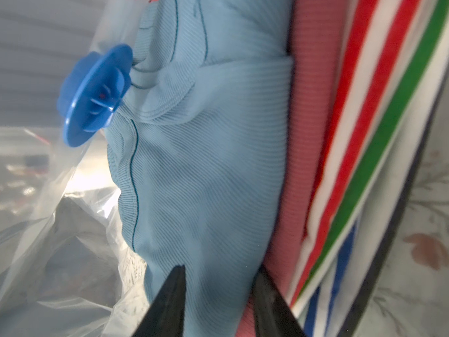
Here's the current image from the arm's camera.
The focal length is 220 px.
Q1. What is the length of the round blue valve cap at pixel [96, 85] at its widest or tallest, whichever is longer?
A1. 49 mm

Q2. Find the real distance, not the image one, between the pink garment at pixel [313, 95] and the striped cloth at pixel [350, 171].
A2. 27 mm

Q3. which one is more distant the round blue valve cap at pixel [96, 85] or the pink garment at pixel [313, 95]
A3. the round blue valve cap

